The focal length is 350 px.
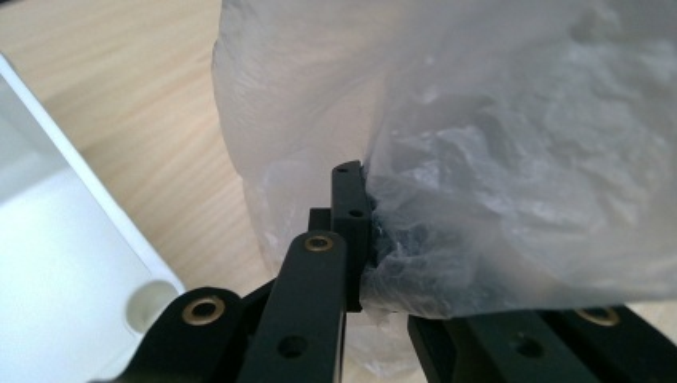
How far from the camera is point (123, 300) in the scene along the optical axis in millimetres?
181

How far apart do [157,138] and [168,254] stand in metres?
0.086

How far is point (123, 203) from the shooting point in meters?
0.208

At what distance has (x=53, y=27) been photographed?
28.5 cm

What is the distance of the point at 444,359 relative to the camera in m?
0.067

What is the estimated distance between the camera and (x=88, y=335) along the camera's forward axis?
6.78 inches

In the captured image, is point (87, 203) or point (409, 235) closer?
point (409, 235)

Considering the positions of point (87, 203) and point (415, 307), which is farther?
point (87, 203)

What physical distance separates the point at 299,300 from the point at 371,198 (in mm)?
43

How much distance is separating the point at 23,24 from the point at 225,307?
1.199 feet

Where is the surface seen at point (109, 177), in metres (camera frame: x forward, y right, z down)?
(0.216, -0.144, -0.009)

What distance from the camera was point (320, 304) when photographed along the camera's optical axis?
58 mm

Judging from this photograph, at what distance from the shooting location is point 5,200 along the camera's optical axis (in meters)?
0.205

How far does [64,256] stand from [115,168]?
0.059 meters

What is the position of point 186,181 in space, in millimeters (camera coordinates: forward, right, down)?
(217, -96, -7)

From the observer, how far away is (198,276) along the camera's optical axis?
0.188m

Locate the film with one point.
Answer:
(494, 184)
